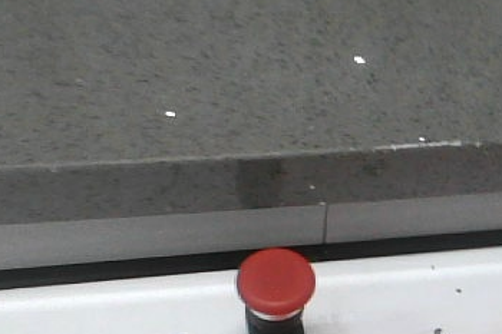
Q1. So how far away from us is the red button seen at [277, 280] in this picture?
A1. 13.4 inches.

